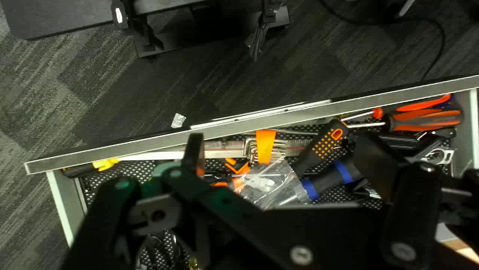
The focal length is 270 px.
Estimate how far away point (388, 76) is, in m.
1.143
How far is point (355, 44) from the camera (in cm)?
111.4
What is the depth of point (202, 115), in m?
1.138
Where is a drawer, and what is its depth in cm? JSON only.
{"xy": [301, 113], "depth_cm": 37.0}
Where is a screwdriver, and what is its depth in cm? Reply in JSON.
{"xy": [420, 104], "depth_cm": 39.5}
